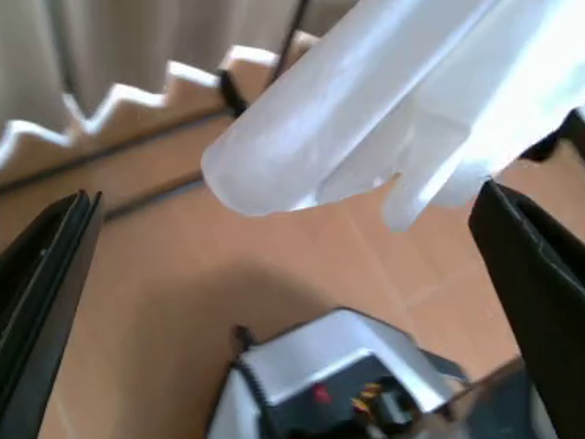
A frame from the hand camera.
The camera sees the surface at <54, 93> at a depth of 109.2 centimeters.
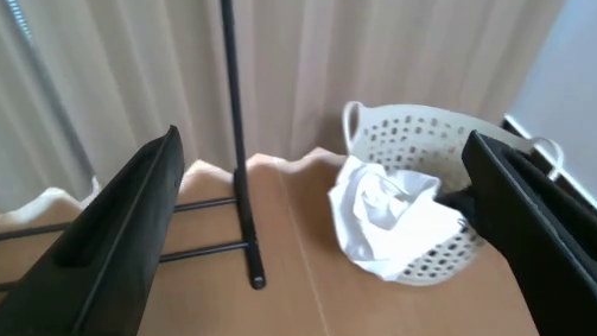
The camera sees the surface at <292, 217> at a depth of 116.8 centimeters.
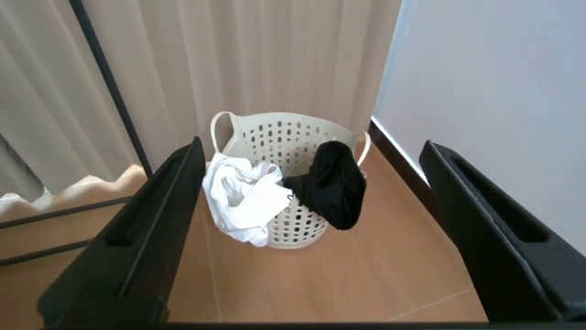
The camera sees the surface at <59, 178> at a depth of 111.6 centimeters.
